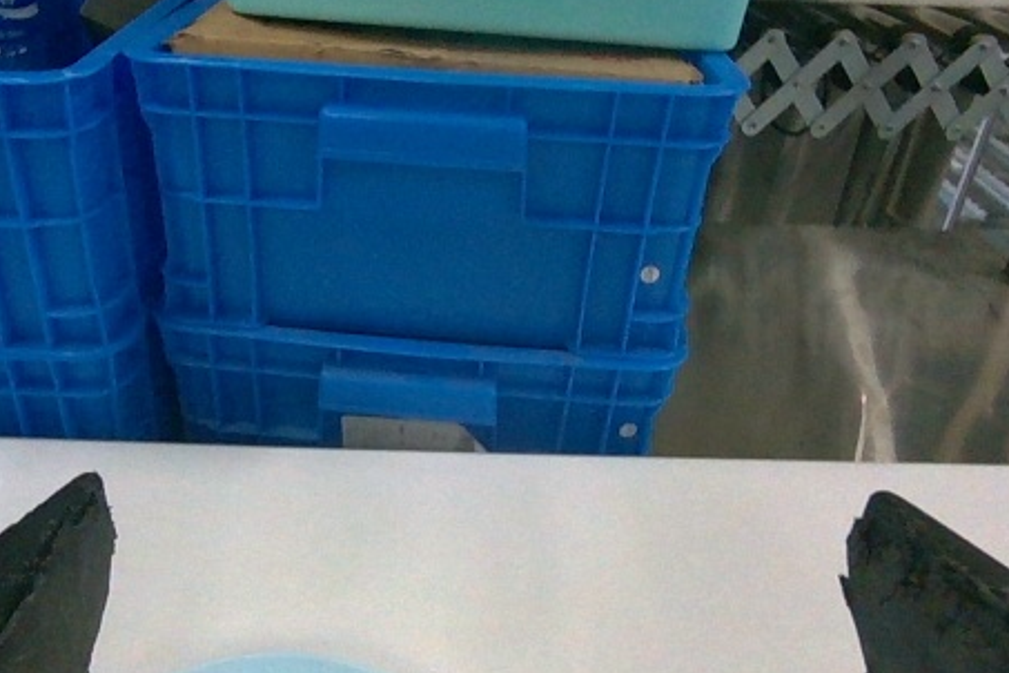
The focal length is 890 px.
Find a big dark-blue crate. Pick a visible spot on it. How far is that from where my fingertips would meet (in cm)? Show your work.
Where the fingertips would meet: at (481, 512), depth ≈ 10.1 cm
Big dark-blue crate: at (453, 206), depth ≈ 47.4 cm
Ahead = object depth - fingertip depth = 47.4 - 10.1 = 37.3 cm
Right of the fingertips ≈ 1.8 cm
Down from the fingertips ≈ -7.9 cm
Straight-line distance = √(ahead² + right² + down²) = √(37.3² + 1.8² + (-7.9)²) = 38.2 cm
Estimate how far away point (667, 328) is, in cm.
50.6
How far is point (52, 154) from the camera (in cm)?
43.3
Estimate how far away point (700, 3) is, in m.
0.478
